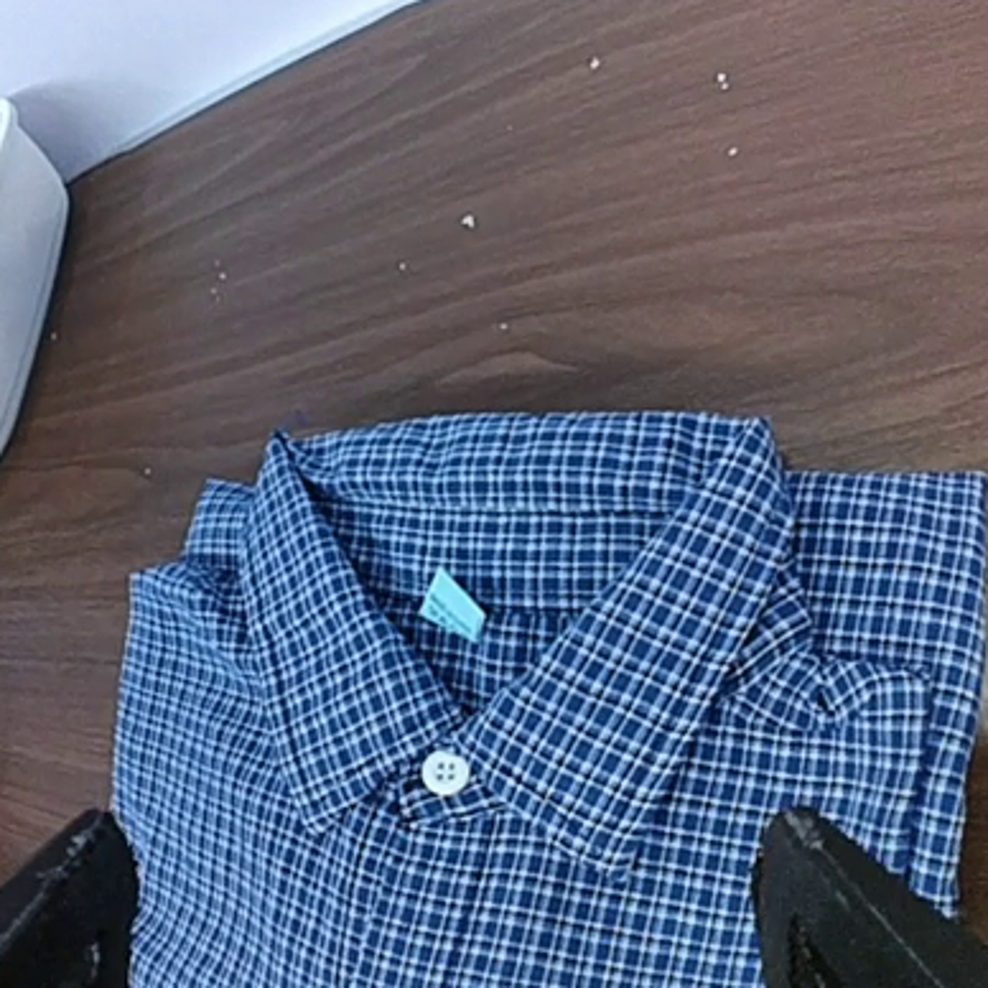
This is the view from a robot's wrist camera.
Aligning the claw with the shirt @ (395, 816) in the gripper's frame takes 12 mm left and 93 mm down.
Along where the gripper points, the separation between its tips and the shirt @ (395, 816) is 86 mm.
